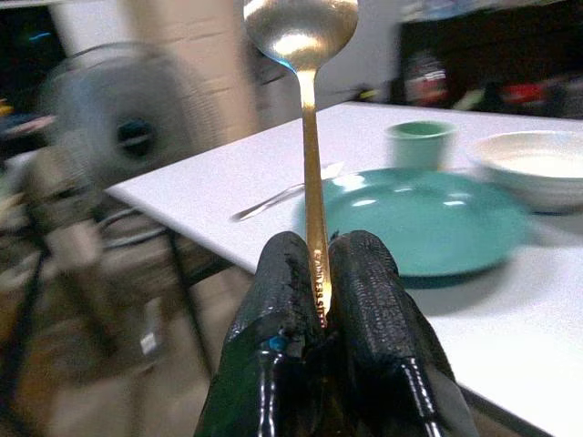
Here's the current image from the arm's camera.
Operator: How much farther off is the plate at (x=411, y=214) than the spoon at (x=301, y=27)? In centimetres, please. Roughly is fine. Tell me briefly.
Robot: 28 cm.
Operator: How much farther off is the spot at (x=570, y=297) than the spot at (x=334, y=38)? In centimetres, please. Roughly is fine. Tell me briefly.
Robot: 16 cm.
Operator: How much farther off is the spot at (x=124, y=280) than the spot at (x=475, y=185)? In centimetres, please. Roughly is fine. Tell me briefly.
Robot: 51 cm.
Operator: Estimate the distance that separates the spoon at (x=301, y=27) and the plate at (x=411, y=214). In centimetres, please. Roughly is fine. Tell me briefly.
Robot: About 32 cm apart.
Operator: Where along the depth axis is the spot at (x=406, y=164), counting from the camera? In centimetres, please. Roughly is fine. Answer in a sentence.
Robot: The depth is 47 cm.
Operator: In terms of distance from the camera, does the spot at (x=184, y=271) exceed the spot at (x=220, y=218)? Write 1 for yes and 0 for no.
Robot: 1
